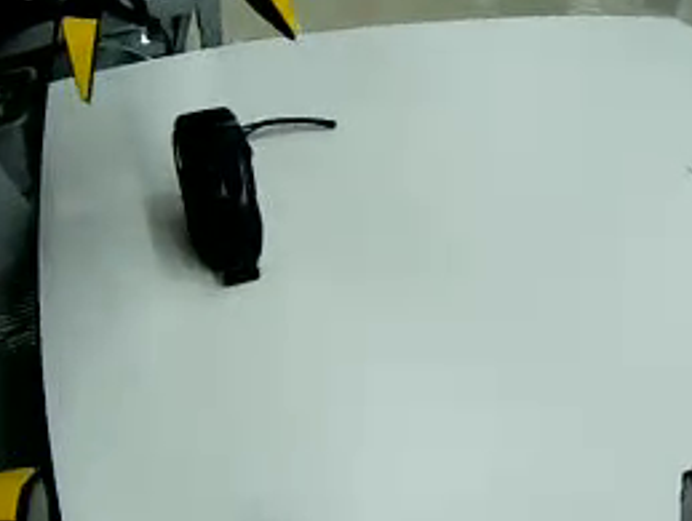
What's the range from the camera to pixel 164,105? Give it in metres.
The estimated depth of pixel 164,105 from the camera is 0.544 metres.
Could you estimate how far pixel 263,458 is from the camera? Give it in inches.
From the lens, pixel 263,458 is about 10.3 inches away.
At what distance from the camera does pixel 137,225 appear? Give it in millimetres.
Pixel 137,225 sits 394 millimetres from the camera.
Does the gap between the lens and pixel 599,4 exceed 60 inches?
Yep.
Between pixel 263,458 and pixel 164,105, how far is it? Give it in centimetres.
Measured in 3D, the distance from pixel 164,105 to pixel 263,458 is 40.6 centimetres.
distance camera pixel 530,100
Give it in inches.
The depth of pixel 530,100 is 22.9 inches.
